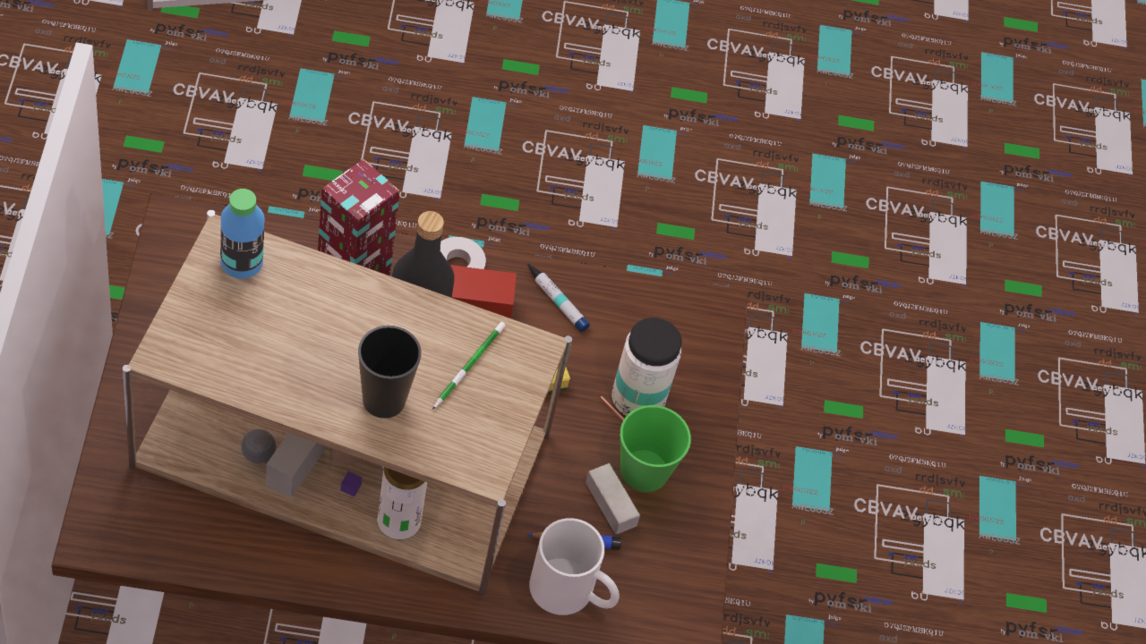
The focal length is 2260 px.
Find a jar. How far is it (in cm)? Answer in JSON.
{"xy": [646, 365], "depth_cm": 279.3}
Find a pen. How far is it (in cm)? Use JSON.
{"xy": [469, 364], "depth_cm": 263.3}
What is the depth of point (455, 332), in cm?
266.4
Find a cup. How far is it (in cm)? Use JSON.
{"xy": [388, 368], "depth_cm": 259.0}
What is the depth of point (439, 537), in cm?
275.2
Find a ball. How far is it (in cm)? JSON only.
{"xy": [258, 446], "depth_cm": 274.3}
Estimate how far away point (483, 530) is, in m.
2.765
